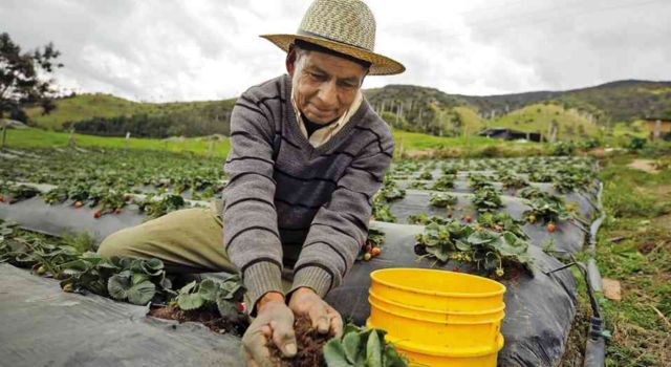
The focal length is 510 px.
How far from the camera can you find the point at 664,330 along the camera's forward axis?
3.08 meters

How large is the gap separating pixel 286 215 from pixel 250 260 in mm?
683

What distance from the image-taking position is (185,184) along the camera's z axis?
8445 mm

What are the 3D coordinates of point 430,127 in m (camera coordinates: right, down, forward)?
(11.70, -6.92, 62.59)

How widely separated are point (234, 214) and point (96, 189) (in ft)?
13.8

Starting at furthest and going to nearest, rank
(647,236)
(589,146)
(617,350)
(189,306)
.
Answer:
(589,146)
(647,236)
(617,350)
(189,306)

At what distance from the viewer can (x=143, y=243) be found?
115 inches

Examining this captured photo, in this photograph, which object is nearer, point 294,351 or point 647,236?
point 294,351

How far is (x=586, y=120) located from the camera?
245 feet

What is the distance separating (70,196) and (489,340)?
507 centimetres

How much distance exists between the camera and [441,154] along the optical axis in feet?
69.2

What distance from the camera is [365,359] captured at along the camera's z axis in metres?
1.43

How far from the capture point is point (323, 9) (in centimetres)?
211

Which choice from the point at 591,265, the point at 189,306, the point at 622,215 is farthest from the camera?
the point at 622,215

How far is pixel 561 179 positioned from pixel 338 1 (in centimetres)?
637

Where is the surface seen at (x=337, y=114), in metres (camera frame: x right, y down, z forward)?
(0.01, -0.30, 2.25)

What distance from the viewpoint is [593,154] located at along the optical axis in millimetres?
16375

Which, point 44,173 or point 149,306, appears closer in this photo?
point 149,306

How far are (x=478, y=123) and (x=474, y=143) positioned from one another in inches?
1803

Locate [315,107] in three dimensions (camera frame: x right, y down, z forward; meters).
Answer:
(-0.09, -0.32, 2.17)

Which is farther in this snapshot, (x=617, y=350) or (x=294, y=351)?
(x=617, y=350)

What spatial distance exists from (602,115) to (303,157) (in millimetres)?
84644

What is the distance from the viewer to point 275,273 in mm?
1803
